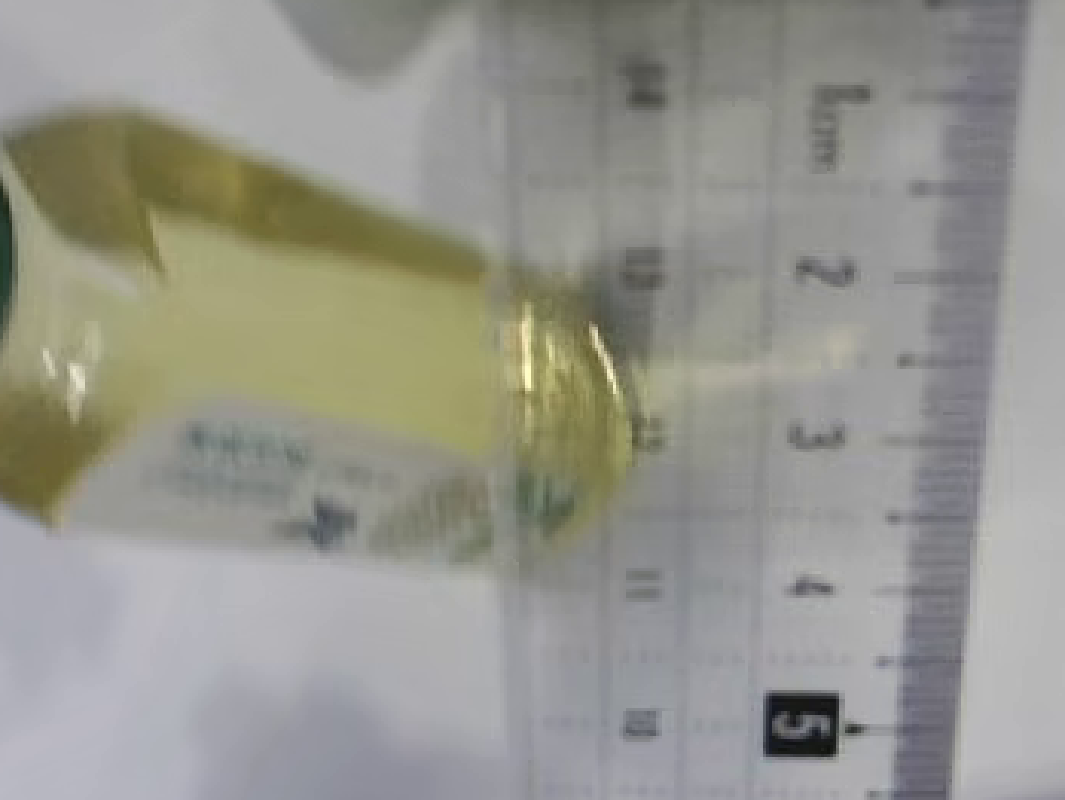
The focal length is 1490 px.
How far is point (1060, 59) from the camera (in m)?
0.30
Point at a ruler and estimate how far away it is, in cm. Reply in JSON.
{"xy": [761, 148], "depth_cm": 8.3}
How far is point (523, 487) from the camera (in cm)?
9.1
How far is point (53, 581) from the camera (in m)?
0.46
